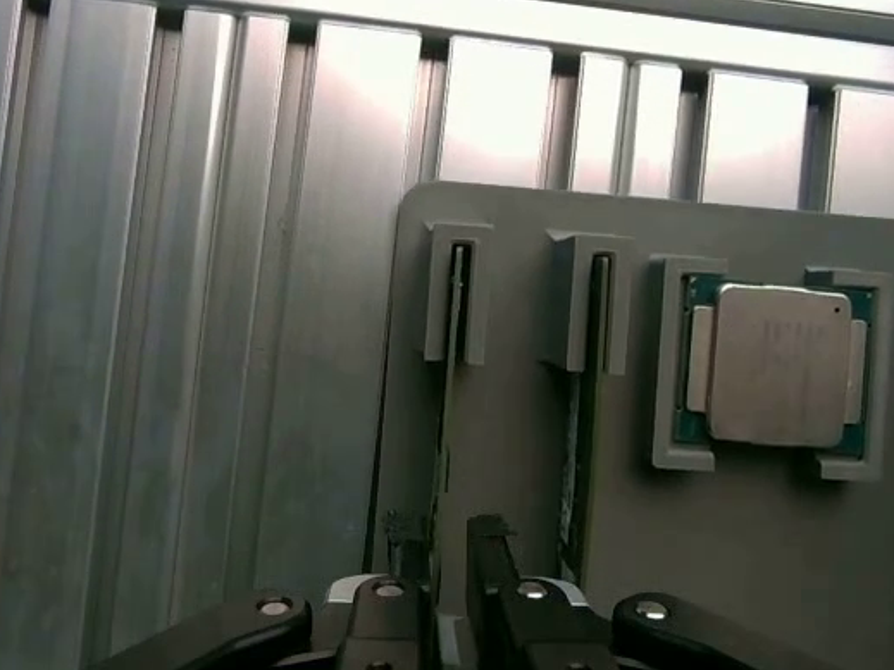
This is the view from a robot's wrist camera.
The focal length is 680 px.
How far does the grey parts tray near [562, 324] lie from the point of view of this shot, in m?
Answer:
Roughly 0.178 meters
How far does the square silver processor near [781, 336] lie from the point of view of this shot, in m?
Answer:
Roughly 0.182 meters
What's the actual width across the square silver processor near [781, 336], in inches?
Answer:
Roughly 1.5 inches
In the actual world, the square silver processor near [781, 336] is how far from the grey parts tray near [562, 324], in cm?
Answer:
Roughly 6.0 centimeters
